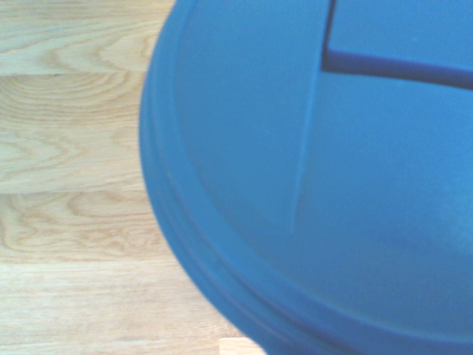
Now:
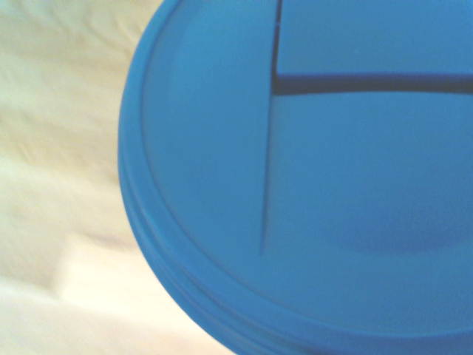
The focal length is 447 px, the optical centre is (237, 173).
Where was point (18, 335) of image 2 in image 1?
out of view
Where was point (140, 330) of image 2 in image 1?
out of view
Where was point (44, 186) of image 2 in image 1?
[165, 279]
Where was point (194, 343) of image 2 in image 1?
out of view
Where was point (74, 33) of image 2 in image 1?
[139, 68]
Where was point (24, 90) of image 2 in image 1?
[99, 157]
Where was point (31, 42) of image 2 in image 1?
[88, 93]
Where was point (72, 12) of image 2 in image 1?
[127, 42]
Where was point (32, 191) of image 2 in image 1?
[151, 291]
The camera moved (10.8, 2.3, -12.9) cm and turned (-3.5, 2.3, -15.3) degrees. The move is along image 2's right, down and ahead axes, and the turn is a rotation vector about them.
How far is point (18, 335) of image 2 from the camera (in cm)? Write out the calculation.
In image 1: out of view, so can't triangulate
Depth by eye ≈ 38.0 cm
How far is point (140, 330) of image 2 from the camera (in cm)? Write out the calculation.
In image 1: out of view, so can't triangulate
Depth by eye ≈ 39.2 cm
